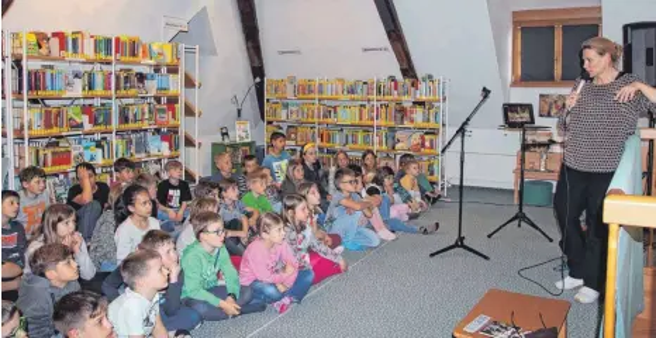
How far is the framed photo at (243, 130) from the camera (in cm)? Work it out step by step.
Edges: (242, 120), (242, 141)
Physical size ≈ 34.8 cm
Apparent size = 141 - 120 = 21 px
Focal length ≈ 640 px
Distance from the camera = focal length × physical size / apparent size = 640 × 34.8 / 21 = 1060.6 cm
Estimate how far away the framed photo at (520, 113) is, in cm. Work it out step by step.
Edges: (503, 115), (534, 115)
Physical size ≈ 32.4 cm
Apparent size = 534 - 503 = 31 px
Distance from the camera = focal length × physical size / apparent size = 640 × 32.4 / 31 = 668.9 cm
